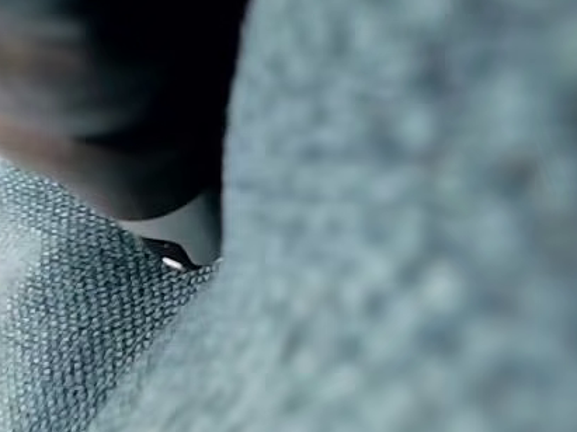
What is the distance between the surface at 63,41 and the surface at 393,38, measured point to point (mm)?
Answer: 50
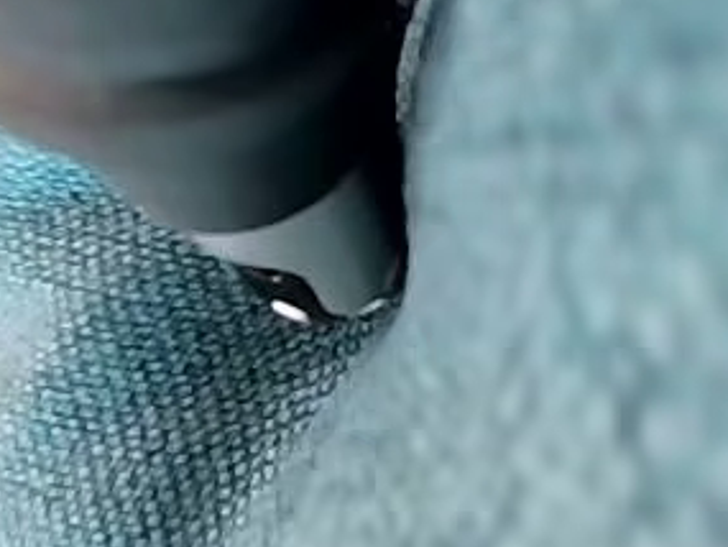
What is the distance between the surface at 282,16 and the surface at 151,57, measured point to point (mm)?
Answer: 14
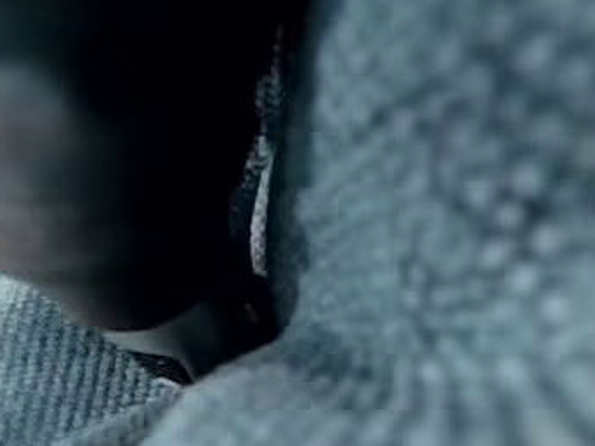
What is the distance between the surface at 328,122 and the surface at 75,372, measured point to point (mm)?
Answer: 56
